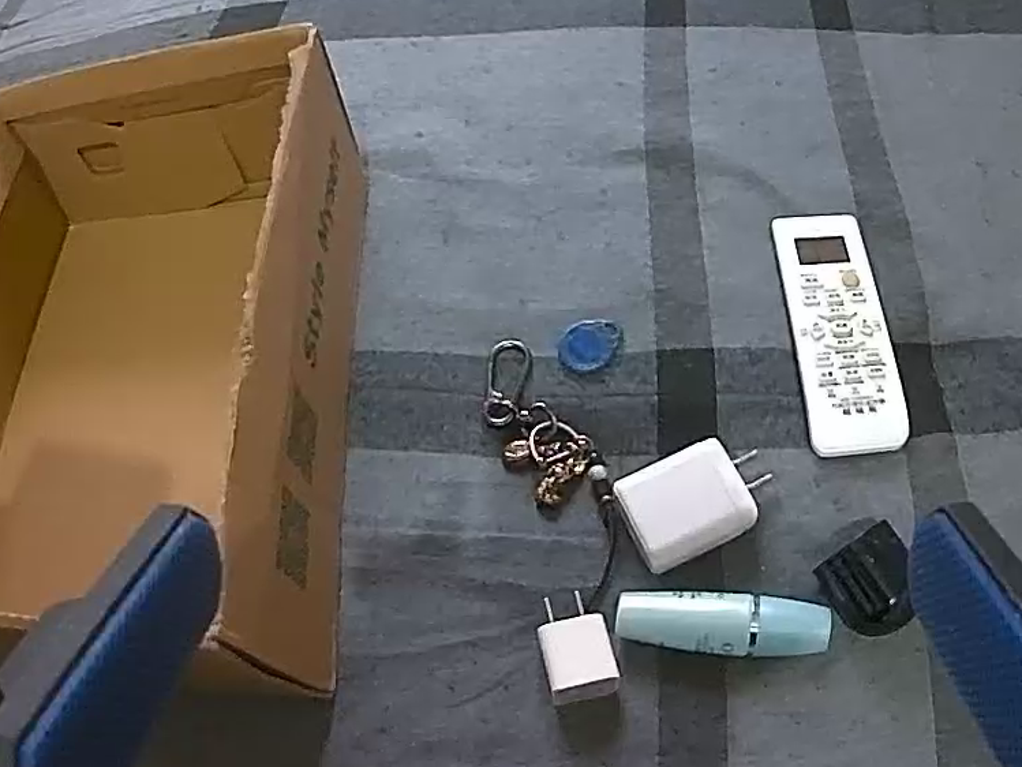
Input: I'm curious how wide the white charger at (x=688, y=502) is. Answer in millimetres. Answer in a sentence.
Output: The true width of the white charger at (x=688, y=502) is 53 millimeters.
Input: How much distance lies between the white charger at (x=688, y=502) and the white remote control at (x=846, y=360), point to point (millimetres)? Answer in a sentence.
Output: The real-world distance between the white charger at (x=688, y=502) and the white remote control at (x=846, y=360) is approximately 107 millimeters.
